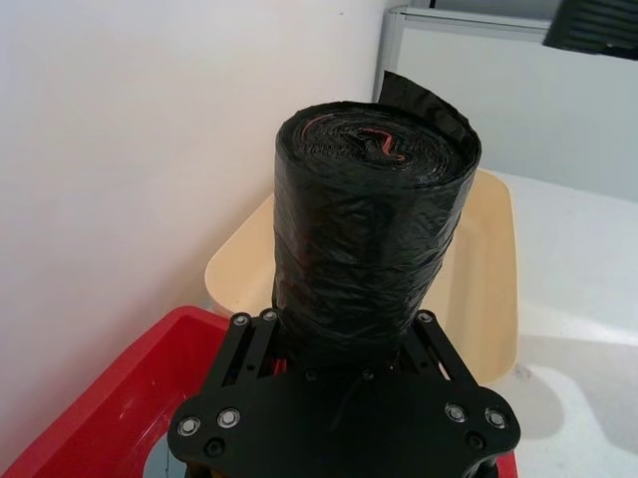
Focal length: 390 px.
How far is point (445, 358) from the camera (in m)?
0.128
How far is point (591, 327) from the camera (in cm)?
39.7
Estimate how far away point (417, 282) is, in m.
0.103
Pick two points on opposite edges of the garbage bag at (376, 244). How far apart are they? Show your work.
True size ≈ 7.8 cm
Edge pixels: (375, 362), (378, 103)
Size in the image = √((378 - 375)² + (362 - 103)²) = 259 px
